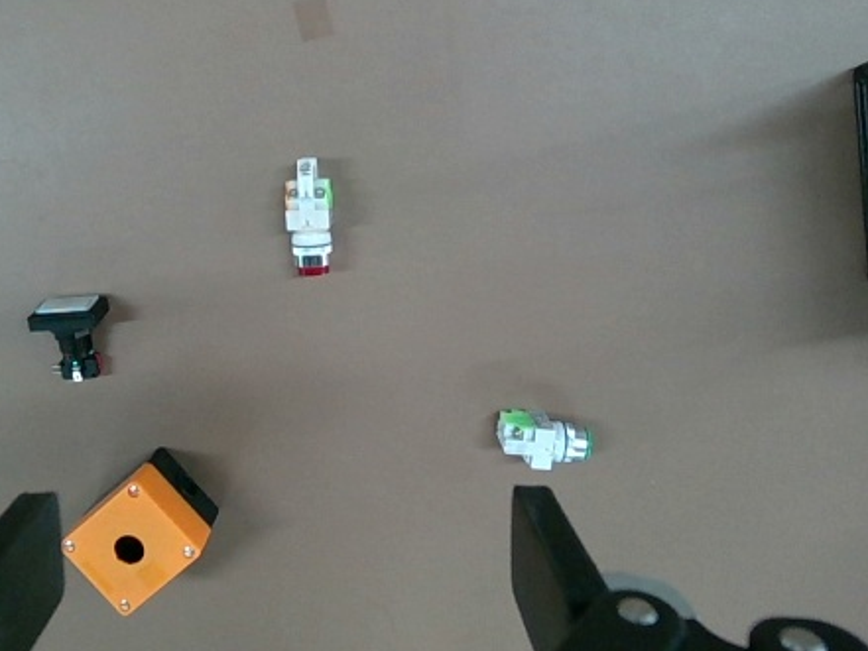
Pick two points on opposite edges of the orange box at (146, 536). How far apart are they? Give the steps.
Physical size ≈ 7.4 cm
Edge pixels: (108, 494), (179, 573)
Apparent size = sqrt((179 - 108)^2 + (573 - 494)^2) = 106 px
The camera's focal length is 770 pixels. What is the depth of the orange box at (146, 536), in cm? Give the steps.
Depth = focal length * physical size / apparent size = 770 * 7.4 / 106 = 53.8 cm
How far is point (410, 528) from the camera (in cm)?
58.0
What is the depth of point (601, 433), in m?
0.563
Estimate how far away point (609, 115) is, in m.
0.538
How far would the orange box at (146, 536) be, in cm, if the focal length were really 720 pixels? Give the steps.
Depth = focal length * physical size / apparent size = 720 * 7.4 / 106 = 50.3 cm
